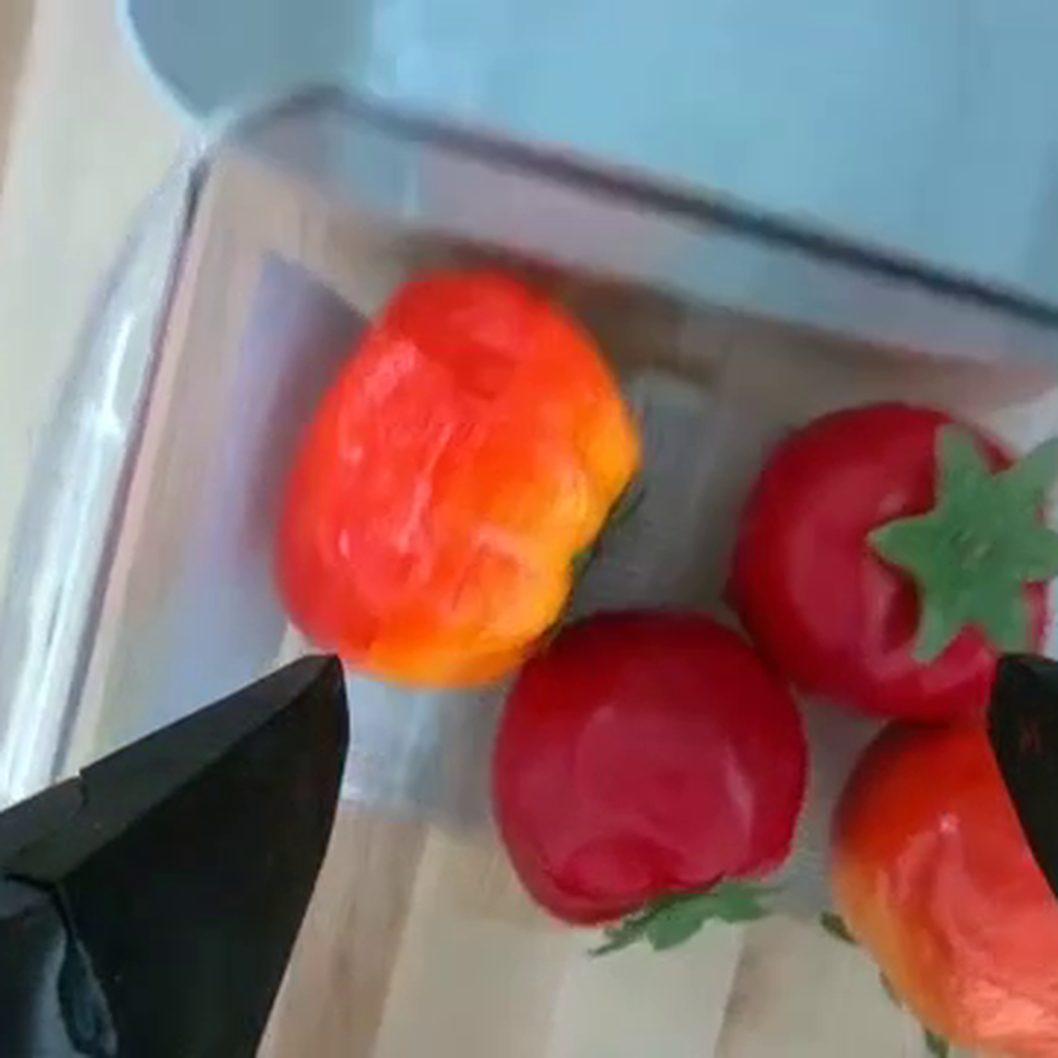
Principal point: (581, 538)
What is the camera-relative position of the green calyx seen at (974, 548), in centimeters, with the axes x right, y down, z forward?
(7.1, 0.1, 17.2)
